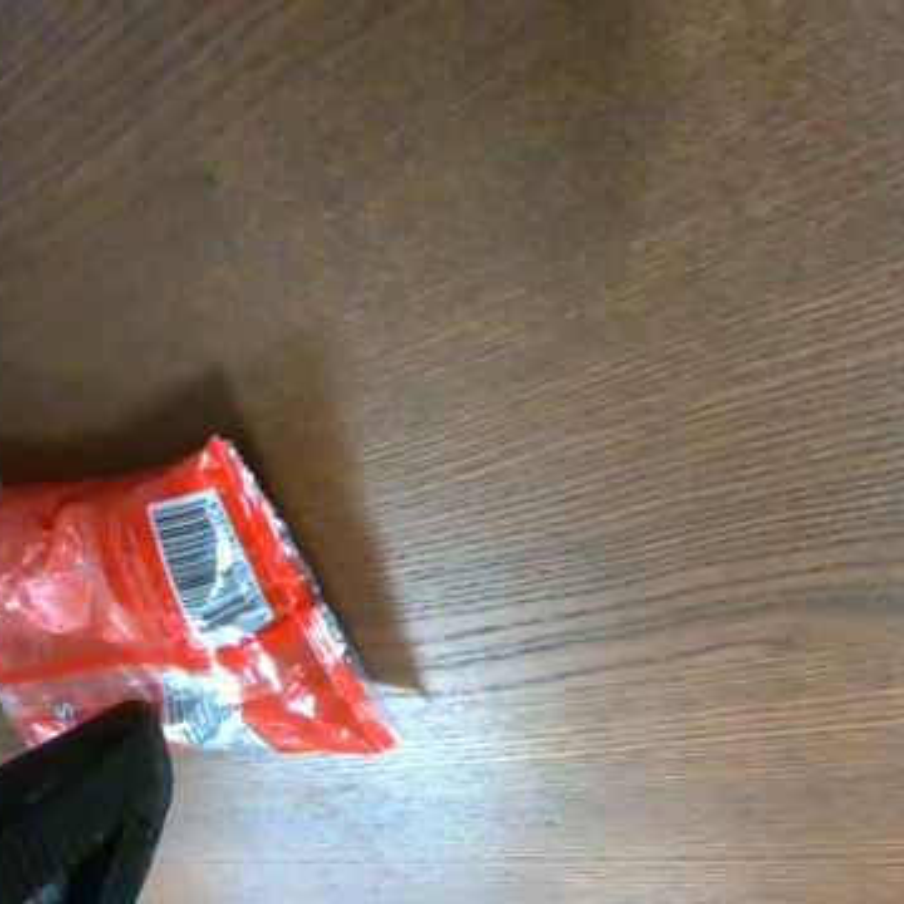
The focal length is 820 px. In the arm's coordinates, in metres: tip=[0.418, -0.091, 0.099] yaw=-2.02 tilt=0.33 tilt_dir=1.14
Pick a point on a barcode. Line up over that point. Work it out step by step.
Barcode: pixel (204, 558)
Going straight down, the gripper lands at: (712, 414)
Offset right in the image ≈ -0.130 m
Offset up in the image ≈ -0.050 m
Image right, in the arm's axes = (cos(yaw), sin(yaw)) = (cos(-2.02), sin(-2.02)) = (-0.434, -0.901)
Image up, in the arm's axes = (-sin(yaw), cos(yaw)) = (0.901, -0.434)
Move = offset right × image right + offset up × image up = -0.130 × (-0.434, -0.901) + (-0.050) × (0.901, -0.434) = (0.011, 0.139) m
New position = tip + move = (0.418, -0.091) + (0.011, 0.139) = (0.429, 0.048) m
Distance to move = √(0.011² + 0.139²) = 0.139 m
Lined up before the move (within 0.02 m)? 0.139 ≥ 0.02, so no
